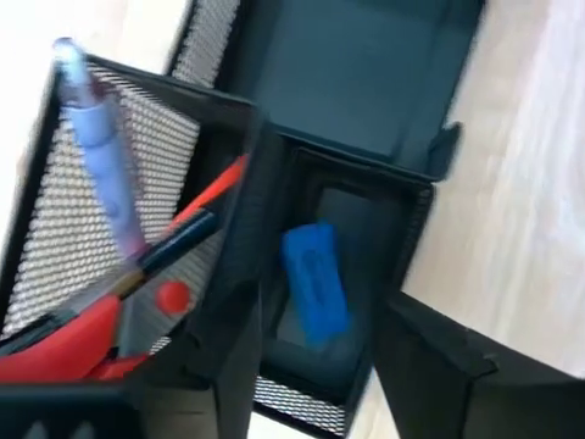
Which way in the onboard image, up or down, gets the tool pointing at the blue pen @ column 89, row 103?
up
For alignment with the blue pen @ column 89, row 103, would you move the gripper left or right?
left
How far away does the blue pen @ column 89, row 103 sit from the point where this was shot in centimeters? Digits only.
9.6
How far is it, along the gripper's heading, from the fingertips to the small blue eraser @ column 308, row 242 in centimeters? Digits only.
6.6
